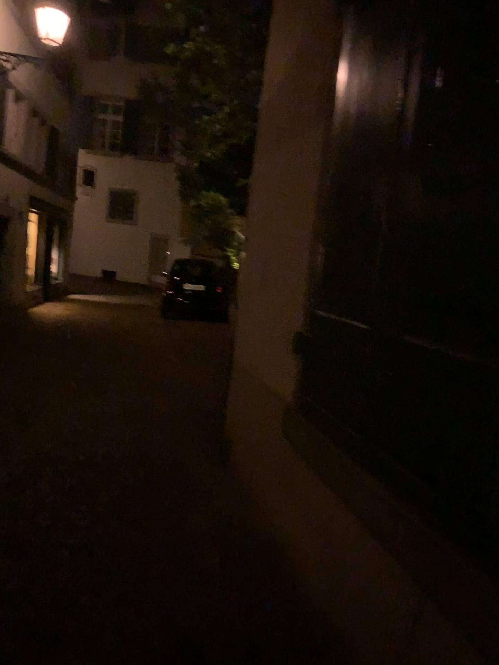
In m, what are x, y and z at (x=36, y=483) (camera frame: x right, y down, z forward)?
(-1.37, 1.02, 3.57)

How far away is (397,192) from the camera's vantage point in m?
1.82

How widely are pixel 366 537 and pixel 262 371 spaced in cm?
133

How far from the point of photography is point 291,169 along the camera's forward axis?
2.97m

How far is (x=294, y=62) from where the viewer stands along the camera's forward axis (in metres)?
2.94

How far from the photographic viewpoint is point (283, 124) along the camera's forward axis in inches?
121

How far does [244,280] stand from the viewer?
3430 mm

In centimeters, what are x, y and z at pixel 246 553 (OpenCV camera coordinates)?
(-1, 120, 292)

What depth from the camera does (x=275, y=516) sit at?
2742 millimetres

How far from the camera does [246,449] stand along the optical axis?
128 inches

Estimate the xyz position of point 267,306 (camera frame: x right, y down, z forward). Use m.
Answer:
(0.11, -0.11, 3.13)

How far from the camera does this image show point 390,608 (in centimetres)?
164

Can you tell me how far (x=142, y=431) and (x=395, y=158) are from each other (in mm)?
3609

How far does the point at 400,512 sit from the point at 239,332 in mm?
1938

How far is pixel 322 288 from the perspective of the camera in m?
2.46

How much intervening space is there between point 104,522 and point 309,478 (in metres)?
1.43

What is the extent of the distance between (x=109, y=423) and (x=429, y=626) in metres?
3.86
